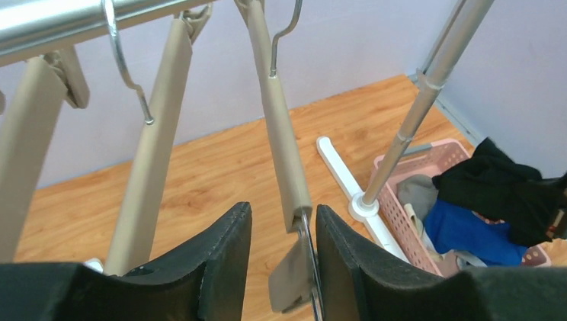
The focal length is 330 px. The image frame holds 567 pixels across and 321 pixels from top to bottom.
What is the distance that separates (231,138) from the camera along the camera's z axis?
2.500 feet

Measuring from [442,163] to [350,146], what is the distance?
0.693ft

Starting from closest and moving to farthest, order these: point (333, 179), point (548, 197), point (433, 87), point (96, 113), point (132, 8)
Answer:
point (132, 8) < point (433, 87) < point (548, 197) < point (96, 113) < point (333, 179)

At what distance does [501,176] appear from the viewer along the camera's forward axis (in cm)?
48.4

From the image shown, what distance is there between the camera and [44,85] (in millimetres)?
194

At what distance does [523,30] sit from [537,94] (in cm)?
14.4

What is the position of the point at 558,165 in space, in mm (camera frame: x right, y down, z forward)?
(624, 10, 743)

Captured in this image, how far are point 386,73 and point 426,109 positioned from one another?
1.755 feet

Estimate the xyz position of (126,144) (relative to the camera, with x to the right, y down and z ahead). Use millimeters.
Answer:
(-324, -33, 675)

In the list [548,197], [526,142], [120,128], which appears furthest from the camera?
[526,142]

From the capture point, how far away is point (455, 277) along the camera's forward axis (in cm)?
3.5

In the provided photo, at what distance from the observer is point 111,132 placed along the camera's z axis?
63.2 centimetres

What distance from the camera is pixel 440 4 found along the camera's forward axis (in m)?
0.786

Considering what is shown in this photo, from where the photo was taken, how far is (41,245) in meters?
0.585

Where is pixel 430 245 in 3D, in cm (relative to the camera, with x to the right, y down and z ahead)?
(26.9, 15.5, 59.9)

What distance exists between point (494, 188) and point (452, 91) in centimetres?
52.7

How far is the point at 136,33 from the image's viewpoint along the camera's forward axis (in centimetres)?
51.1

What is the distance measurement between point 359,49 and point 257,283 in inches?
22.18

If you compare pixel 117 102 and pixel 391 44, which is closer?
pixel 117 102

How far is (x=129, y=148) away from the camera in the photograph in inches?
26.98

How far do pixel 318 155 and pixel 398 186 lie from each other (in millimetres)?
185

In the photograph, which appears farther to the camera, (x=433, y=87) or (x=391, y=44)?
(x=391, y=44)

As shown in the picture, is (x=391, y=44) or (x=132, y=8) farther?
(x=391, y=44)
